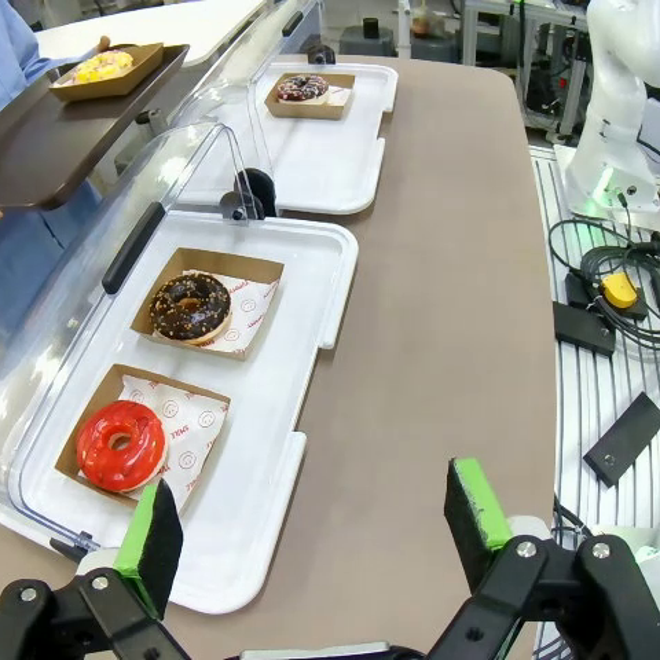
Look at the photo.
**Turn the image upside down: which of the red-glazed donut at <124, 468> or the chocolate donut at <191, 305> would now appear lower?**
The chocolate donut

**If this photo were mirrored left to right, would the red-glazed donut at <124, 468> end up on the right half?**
Yes

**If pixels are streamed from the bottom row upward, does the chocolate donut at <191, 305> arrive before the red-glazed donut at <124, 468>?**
No

